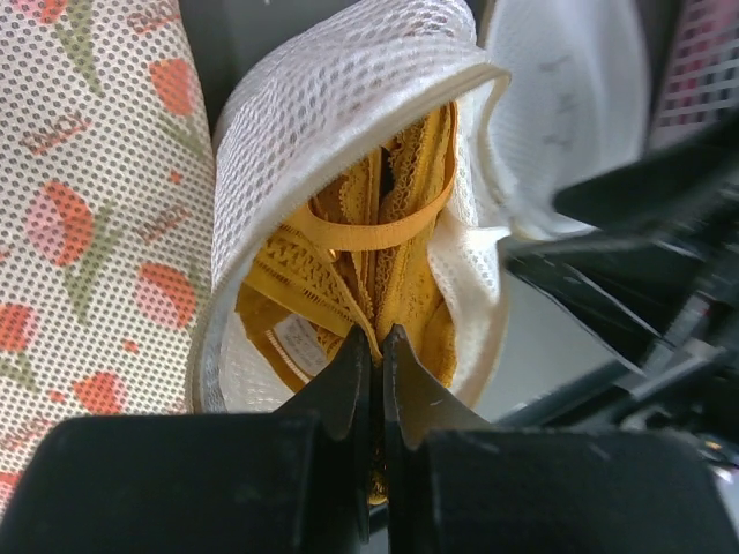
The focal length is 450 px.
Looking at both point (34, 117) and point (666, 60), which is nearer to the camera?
point (34, 117)

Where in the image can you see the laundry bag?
(304, 110)

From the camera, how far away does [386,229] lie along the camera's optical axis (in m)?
0.13

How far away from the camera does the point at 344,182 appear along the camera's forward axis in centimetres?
13.1

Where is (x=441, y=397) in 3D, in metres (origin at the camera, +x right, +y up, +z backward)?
(0.013, -0.023, -0.087)

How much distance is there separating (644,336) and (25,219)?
243 mm

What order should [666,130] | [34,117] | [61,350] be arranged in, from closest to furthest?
[34,117] < [61,350] < [666,130]

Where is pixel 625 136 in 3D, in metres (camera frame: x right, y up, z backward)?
(0.168, 0.095, -0.300)

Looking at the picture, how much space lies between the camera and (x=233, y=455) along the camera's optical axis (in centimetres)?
3.3

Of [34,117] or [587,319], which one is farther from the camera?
[587,319]

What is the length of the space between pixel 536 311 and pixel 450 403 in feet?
0.84

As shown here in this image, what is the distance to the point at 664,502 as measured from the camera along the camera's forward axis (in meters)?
0.03

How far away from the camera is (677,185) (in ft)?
0.69

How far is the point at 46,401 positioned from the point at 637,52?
379 mm

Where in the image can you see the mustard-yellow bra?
(392, 248)

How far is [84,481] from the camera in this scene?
0.103 ft

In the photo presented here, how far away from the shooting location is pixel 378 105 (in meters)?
0.11

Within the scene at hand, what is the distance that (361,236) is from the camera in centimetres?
13.0

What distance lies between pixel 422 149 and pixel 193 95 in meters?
0.11
